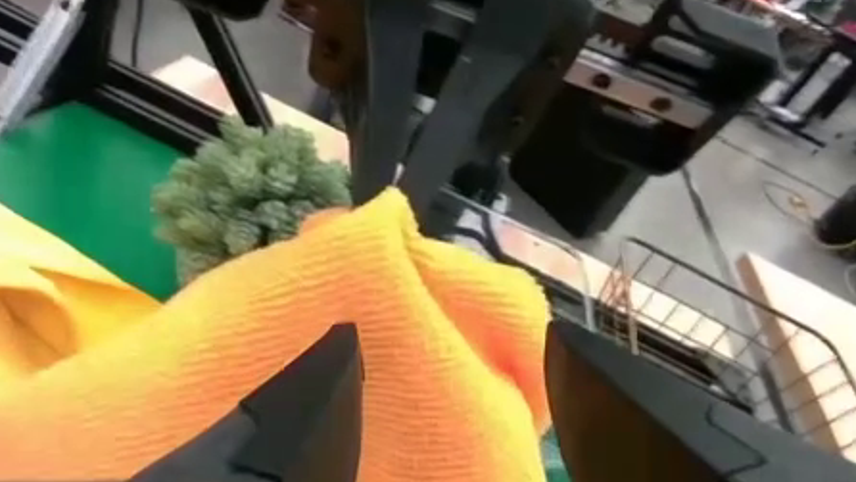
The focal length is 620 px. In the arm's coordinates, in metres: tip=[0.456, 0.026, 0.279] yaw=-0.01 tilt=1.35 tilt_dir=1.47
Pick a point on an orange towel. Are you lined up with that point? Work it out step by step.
Orange towel: at (411, 392)
Going straight down, the gripper lands at: (373, 475)
Error right in the image ≈ 0.002 m
Error up in the image ≈ 0.010 m
Image right, in the arm's axes = (cos(yaw), sin(yaw)) = (cos(-0.01), sin(-0.01)) = (1.000, -0.010)
Image up, in the arm's axes = (-sin(yaw), cos(yaw)) = (0.010, 1.000)
Move = error right · image right + error up · image up = 0.002 · (1.000, -0.010) + 0.010 · (0.010, 1.000) = (0.002, 0.010) m
Goal = tip + move = (0.456, 0.026) + (0.002, 0.010) = (0.458, 0.036) m
Length of the move = √(0.002² + 0.010²) = 0.010 m
Lined up (within 0.02 m)? 0.010 < 0.02, so yes
